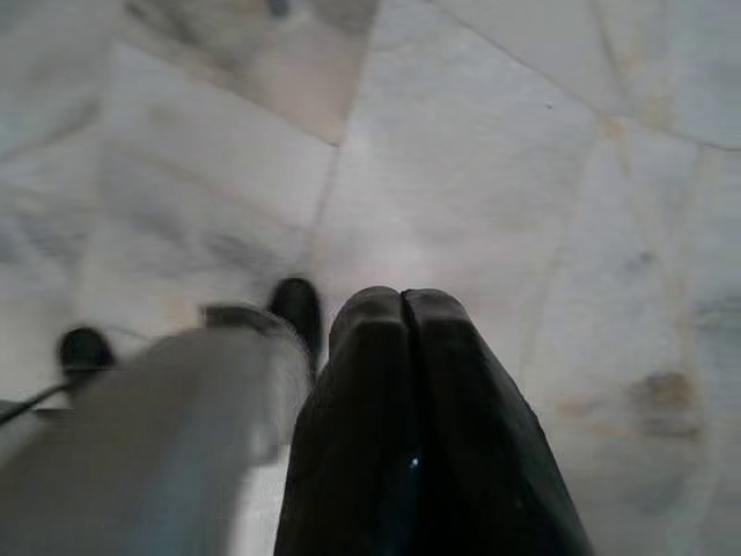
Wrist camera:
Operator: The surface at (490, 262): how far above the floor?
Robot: 0.000 m
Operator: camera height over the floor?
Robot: 0.627 m
